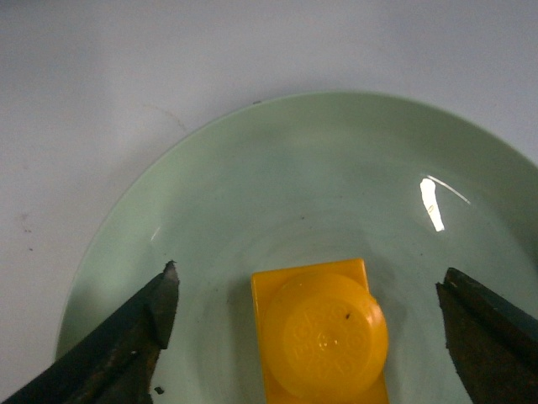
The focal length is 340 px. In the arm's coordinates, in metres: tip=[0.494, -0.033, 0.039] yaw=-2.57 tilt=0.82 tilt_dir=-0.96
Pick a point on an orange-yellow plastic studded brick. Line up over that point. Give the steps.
Orange-yellow plastic studded brick: pixel (321, 336)
Where the gripper would land: (306, 285)
Gap right in the image ≈ 0.002 m
Gap up in the image ≈ -0.013 m
Image right, in the arm's axes = (cos(yaw), sin(yaw)) = (cos(-2.57), sin(-2.57)) = (-0.841, -0.541)
Image up, in the arm's axes = (-sin(yaw), cos(yaw)) = (0.541, -0.841)
Move = gap right · image right + gap up · image up = 0.002 · (-0.841, -0.541) + (-0.013) · (0.541, -0.841) = (-0.009, 0.010) m
Target = tip + move = (0.494, -0.033) + (-0.009, 0.010) = (0.485, -0.023) m
Length of the move = √((-0.009)² + 0.010²) = 0.013 m
Lined up to begin with (within 0.02 m)? 0.013 < 0.02, so yes
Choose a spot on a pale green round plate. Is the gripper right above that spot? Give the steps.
Pale green round plate: pixel (336, 186)
Where the gripper would land: (306, 285)
Gap right in the image ≈ 0.014 m
Gap up in the image ≈ 0.039 m
Image right, in the arm's axes = (cos(yaw), sin(yaw)) = (cos(-2.57), sin(-2.57)) = (-0.841, -0.541)
Image up, in the arm's axes = (-sin(yaw), cos(yaw)) = (0.541, -0.841)
Move = gap right · image right + gap up · image up = 0.014 · (-0.841, -0.541) + 0.039 · (0.541, -0.841) = (0.009, -0.040) m
Target = tip + move = (0.494, -0.033) + (0.009, -0.040) = (0.503, -0.073) m
Length of the move = √(0.009² + (-0.040)²) = 0.041 m
Lined up (within 0.02 m)? 0.041 ≥ 0.02, so no
